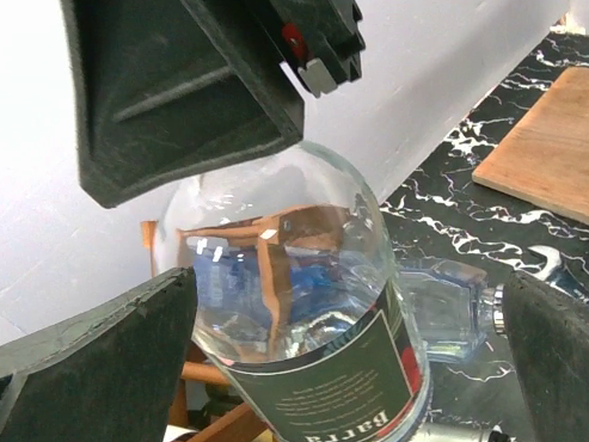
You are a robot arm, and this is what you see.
The distance from the surface at (81, 342) to the surface at (66, 441) is 1.6cm.
In the real scene, the surface at (165, 386) and the surface at (227, 43) are separated by 8.4cm, point to point.
Out of the surface at (324, 315) and the surface at (165, 386), the one further from the camera is the surface at (324, 315).
The real-world distance between the surface at (324, 315) and the surface at (56, 357) is approximately 10.0cm.
Of the surface at (494, 440) and the surface at (56, 357), nearest the camera position is the surface at (56, 357).
The distance from the camera to the surface at (227, 43) is 11.5cm.
